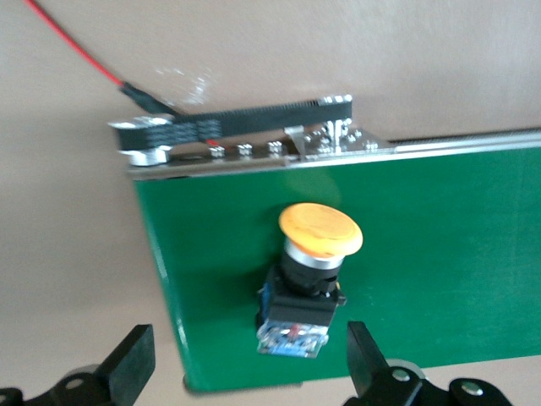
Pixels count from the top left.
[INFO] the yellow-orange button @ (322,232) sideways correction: Right 3.4cm.
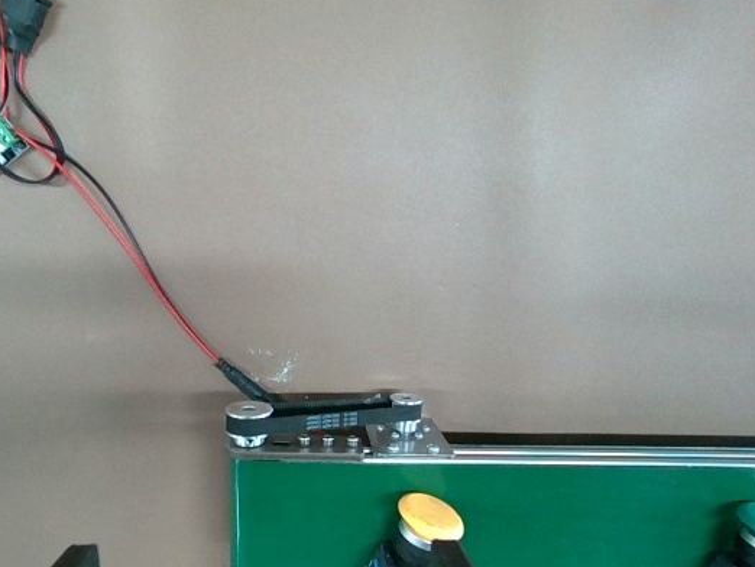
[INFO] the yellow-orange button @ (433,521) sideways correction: Right 8.4cm.
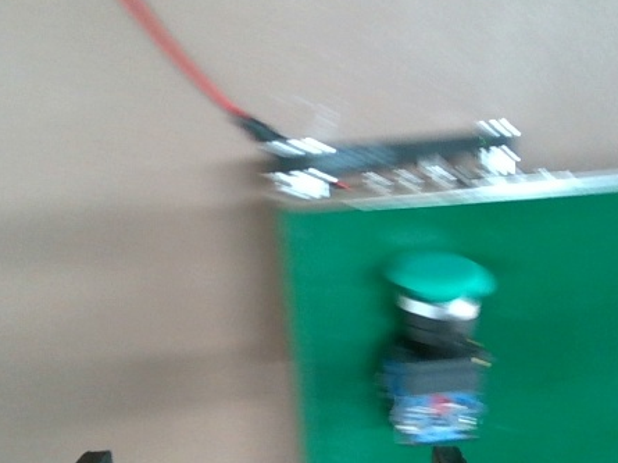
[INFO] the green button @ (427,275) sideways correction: Right 6.0cm.
